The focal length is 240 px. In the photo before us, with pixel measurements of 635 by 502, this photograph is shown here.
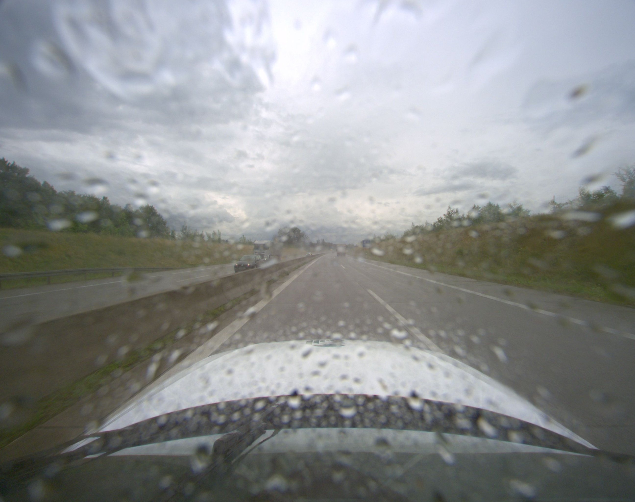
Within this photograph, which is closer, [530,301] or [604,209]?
[530,301]

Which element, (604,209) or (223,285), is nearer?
(223,285)

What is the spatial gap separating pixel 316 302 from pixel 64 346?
5.29 m

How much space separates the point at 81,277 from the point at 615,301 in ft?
96.0

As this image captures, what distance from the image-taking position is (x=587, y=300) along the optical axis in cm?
721

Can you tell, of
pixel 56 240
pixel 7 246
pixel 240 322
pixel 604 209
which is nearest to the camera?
pixel 240 322

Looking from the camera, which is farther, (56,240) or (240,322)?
(56,240)

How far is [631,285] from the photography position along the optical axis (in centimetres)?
927

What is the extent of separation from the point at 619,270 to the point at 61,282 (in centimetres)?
2972

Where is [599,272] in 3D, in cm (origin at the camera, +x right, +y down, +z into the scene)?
(1232, 101, 1054)

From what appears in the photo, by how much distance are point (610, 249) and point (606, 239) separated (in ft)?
4.94

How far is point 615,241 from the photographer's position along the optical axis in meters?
11.9

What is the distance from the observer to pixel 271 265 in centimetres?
1355

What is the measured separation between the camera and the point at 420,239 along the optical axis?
42.5 m

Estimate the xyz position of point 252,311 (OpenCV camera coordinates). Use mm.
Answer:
(-1796, 1585, 6150)

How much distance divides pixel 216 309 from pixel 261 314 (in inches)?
48.6

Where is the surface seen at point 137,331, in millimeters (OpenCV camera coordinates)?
(-2958, 1290, 3815)

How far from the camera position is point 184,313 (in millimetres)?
5074

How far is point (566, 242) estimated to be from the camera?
14.3 meters

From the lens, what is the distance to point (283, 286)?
1058 cm

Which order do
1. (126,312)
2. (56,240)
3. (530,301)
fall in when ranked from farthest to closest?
(56,240) → (530,301) → (126,312)

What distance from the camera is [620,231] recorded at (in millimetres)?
12245

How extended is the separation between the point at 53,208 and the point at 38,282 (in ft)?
161
